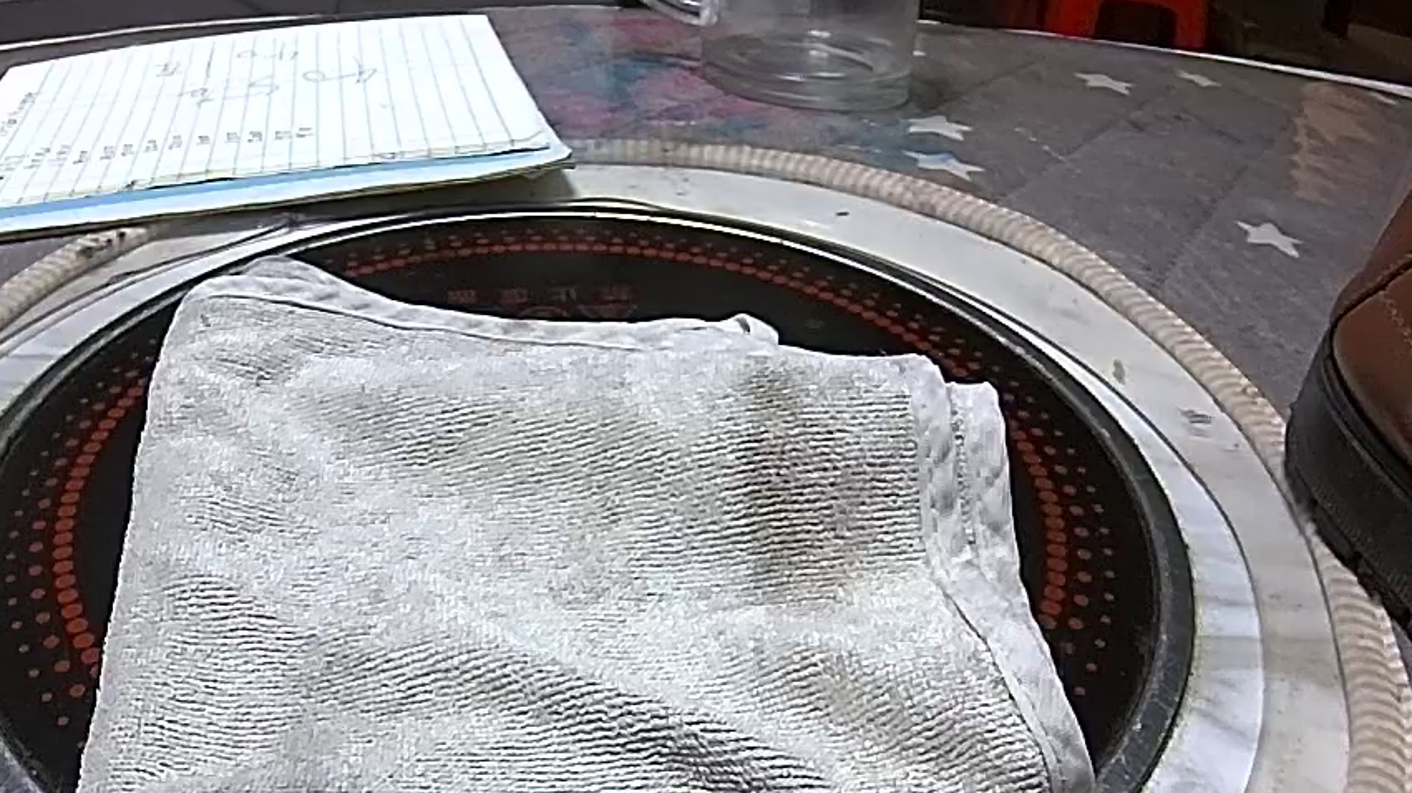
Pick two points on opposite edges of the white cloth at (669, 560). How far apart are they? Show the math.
True span ~ 14.2 cm
Edge pixels: (120, 574), (1016, 552)
Apparent span = sqrt((1016 - 120)**2 + (574 - 552)**2) = 896 px
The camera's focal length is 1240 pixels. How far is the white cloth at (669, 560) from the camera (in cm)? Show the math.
Depth = focal length * true span / apparent span = 1240 * 14.2 / 896 = 19.7 cm
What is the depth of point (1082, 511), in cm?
22.2
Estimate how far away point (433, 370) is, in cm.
22.7
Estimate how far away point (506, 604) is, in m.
0.184
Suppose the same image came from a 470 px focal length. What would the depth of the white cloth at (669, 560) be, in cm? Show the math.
Depth = focal length * true span / apparent span = 470 * 14.2 / 896 = 7.4 cm
